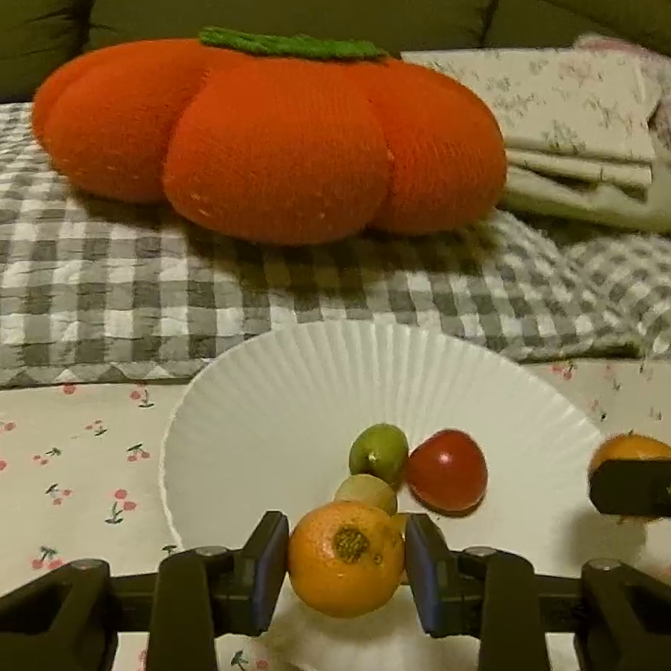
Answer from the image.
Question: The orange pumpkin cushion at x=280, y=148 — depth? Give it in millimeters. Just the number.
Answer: 276

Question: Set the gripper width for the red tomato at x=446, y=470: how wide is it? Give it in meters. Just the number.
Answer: 0.036

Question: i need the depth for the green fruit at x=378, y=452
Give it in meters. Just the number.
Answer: 0.253

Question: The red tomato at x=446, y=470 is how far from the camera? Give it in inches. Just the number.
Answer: 9.7

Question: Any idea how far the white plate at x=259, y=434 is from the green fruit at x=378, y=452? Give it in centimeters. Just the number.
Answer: 5.3

